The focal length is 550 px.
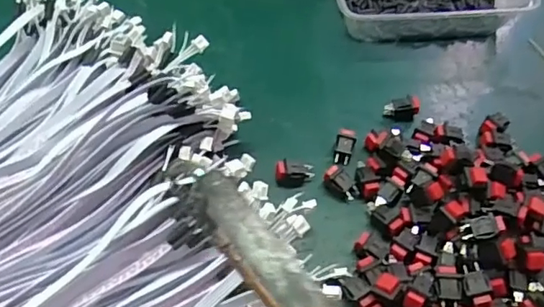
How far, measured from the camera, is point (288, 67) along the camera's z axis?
0.432 metres

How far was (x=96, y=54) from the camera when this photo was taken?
369 mm

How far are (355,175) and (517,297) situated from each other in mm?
121

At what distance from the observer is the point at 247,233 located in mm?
169

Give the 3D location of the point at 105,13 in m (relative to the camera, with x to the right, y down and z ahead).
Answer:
(-0.119, -0.100, 0.394)

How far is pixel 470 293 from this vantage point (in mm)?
307

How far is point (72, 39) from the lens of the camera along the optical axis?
1.252 ft

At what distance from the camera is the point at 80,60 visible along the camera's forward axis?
36.8 cm

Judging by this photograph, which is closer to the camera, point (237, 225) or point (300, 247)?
point (237, 225)

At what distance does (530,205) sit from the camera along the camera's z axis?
13.42 inches

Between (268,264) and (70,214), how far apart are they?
18.8 centimetres

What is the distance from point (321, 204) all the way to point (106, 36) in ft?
0.605

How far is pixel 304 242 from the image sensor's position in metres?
0.343

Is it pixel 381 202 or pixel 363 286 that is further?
pixel 381 202

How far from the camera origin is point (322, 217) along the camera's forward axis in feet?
1.176

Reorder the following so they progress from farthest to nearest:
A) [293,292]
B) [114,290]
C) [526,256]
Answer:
[526,256] → [114,290] → [293,292]

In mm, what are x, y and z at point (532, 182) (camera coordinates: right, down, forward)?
(174, 19, 368)

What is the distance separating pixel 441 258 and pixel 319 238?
0.074 metres

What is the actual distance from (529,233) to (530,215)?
1.2 centimetres

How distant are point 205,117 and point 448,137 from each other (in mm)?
173

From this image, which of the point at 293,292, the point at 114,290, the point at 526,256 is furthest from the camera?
the point at 526,256

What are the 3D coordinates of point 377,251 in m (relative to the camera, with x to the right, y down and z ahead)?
(0.063, 0.059, 0.330)

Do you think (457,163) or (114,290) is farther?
(457,163)
